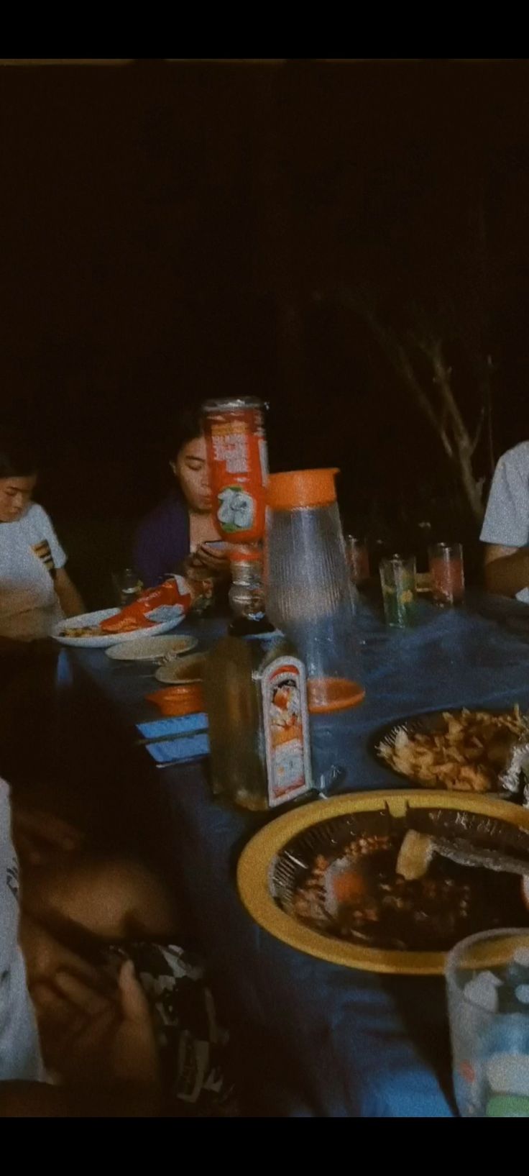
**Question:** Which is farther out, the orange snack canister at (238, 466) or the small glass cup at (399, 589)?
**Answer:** Measured from the camera, the farther of the orange snack canister at (238, 466) and the small glass cup at (399, 589) is the small glass cup.

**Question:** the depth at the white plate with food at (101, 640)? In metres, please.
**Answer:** Along the camera's viewing axis, the white plate with food at (101, 640) is 1.865 m out.

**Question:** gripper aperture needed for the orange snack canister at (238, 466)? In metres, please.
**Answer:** The estimated width of the orange snack canister at (238, 466) is 0.069 m.

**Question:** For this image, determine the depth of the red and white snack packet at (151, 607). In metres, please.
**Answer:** The camera sees the red and white snack packet at (151, 607) at a depth of 1.954 m.

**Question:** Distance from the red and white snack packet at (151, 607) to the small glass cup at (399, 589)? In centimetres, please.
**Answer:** From the small glass cup at (399, 589) to the red and white snack packet at (151, 607) it is 43.4 cm.

